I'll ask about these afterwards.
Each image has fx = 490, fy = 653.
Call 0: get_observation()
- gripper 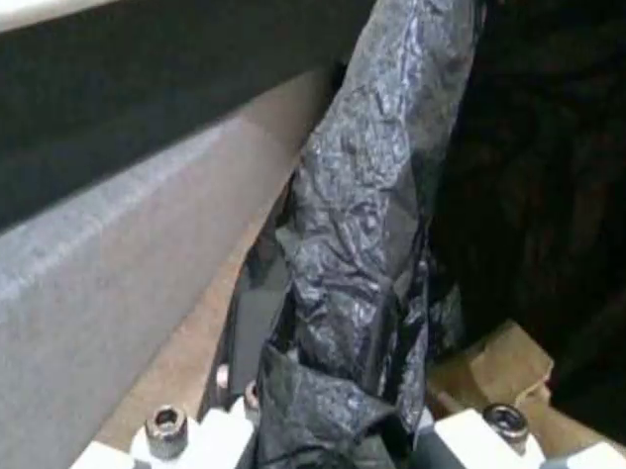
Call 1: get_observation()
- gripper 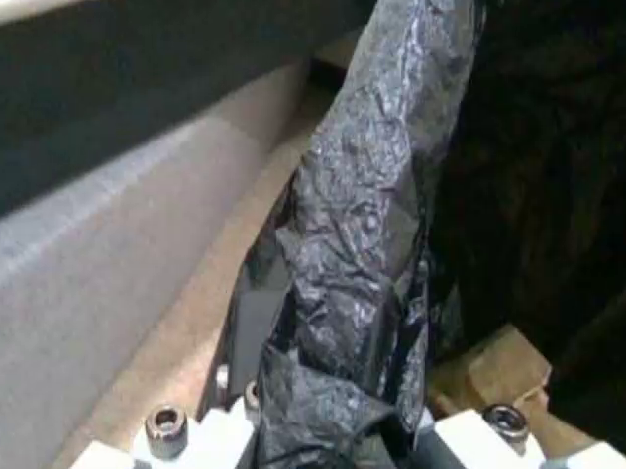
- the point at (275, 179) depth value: 81.4cm
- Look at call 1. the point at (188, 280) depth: 60.0cm
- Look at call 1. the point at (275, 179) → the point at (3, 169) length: 52.5cm
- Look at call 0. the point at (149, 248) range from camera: 43.2cm
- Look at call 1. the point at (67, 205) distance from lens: 36.2cm
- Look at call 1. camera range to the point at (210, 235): 64.4cm
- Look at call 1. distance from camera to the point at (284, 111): 87.1cm
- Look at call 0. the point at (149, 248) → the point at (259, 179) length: 25.0cm
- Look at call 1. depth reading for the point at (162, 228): 49.6cm
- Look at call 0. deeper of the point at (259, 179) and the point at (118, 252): the point at (259, 179)
